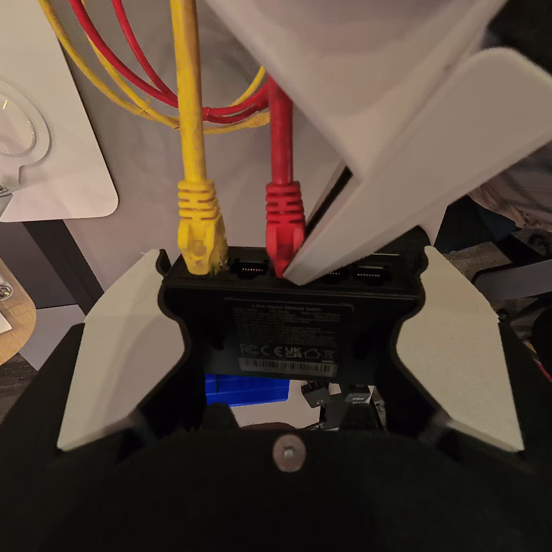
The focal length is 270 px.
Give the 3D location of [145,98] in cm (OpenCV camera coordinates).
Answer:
(-14.3, -19.8, 30.1)

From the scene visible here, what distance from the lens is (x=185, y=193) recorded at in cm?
8.2

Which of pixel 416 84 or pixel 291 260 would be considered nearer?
pixel 416 84

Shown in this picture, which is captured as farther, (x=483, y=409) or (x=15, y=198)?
(x=15, y=198)

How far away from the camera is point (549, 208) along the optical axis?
378mm

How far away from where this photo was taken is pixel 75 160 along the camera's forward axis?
32.9cm

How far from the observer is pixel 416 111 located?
3.7 centimetres

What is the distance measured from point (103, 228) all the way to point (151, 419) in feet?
1.31

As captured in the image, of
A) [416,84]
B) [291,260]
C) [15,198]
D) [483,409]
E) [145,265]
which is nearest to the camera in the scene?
[416,84]

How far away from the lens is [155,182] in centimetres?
35.9

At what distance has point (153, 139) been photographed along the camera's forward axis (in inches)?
12.87

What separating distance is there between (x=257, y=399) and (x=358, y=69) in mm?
572

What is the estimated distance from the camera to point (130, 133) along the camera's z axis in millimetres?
321

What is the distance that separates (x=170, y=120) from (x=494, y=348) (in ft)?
0.94

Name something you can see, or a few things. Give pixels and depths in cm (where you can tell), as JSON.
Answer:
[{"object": "yellow ethernet plug", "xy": [199, 223], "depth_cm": 8.5}, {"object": "yellow cord", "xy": [191, 135]}, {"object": "black switch", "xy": [290, 322], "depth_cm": 9.6}, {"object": "red ethernet plug", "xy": [284, 220], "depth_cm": 7.9}]

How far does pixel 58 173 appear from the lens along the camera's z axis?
1.100 feet

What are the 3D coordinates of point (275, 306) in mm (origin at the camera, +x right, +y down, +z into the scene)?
(0, 10, 92)

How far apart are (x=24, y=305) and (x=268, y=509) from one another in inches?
12.24
